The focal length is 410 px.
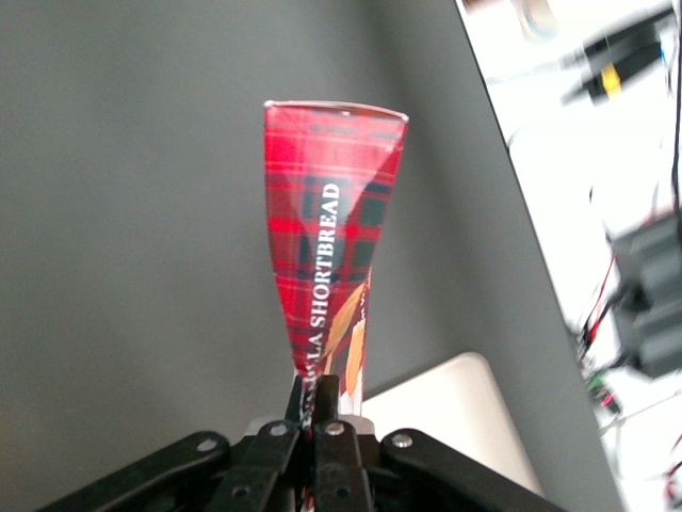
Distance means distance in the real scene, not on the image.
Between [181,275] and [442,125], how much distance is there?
0.45 m

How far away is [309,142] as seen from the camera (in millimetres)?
115

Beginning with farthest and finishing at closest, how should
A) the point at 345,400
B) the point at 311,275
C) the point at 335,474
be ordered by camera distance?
the point at 345,400 > the point at 311,275 > the point at 335,474

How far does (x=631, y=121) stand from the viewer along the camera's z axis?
0.64 m

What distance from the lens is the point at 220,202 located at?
0.60m

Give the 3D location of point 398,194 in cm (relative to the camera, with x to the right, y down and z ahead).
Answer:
(8.1, -10.1, 62.4)

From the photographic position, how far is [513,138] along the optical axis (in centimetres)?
62.3

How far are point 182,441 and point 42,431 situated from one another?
2.297 ft

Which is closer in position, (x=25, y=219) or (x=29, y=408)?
(x=25, y=219)

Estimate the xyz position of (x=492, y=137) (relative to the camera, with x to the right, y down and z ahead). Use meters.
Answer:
(0.225, -0.188, 0.623)

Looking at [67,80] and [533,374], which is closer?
[67,80]

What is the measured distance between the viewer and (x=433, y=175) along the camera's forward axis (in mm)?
624

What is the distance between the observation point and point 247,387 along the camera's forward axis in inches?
25.56

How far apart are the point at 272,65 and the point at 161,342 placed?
438mm

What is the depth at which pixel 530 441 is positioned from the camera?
71.3cm

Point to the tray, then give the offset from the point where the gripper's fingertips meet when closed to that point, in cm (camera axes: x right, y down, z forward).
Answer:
(459, 416), offset (20.6, 20.8, 52.8)

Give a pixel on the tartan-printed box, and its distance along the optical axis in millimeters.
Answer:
(329, 213), 119 millimeters

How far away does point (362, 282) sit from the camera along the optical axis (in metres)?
0.13

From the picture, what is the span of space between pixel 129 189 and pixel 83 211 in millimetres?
73
